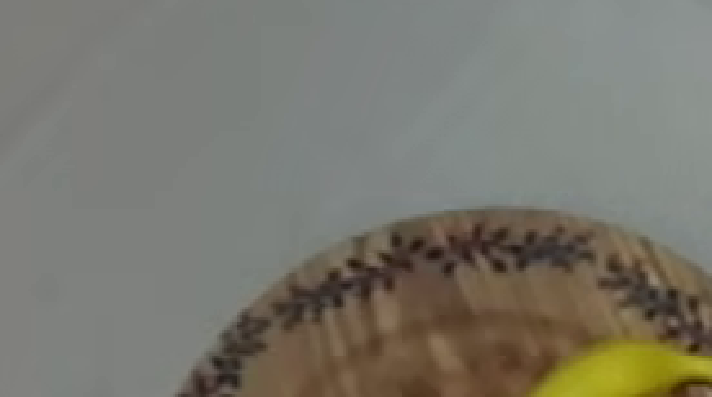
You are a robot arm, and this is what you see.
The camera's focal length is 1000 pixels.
Q1. Can you tell if point (401,168) is closer to the camera than point (537,382)?
A1. No.

Q2. Is point (127,259) less than 1 metre away from where the picture was taken?
A2. Yes.

Q3. How far away from the viewer does point (669,117) sit? (Unit: metres)
A3. 0.508 metres.

Q4. Report the point-to-point distance between point (537,382) and point (96,279). (Unit: metres)
A4. 0.258 metres.

Q5. Tell me the distance from the viewpoint to point (96,279). (Unit: metres)
A5. 0.563 metres.

Q6. What's the 3D distance point (672,266) to point (127,259)? (Unit: metres)
A6. 0.300 metres.

Q7. From where this photo was taken, how far away is point (672,266)? (Unit: metres)
A7. 0.472 metres.

